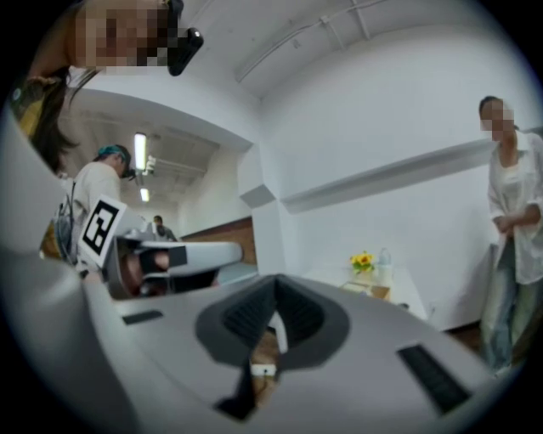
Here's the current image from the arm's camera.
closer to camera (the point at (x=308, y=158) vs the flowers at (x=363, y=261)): the flowers at (x=363, y=261)
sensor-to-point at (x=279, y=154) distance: 1.2 m
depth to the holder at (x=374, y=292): 0.4 m
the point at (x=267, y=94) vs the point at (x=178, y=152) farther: the point at (x=178, y=152)
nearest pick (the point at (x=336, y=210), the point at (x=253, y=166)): the point at (x=336, y=210)
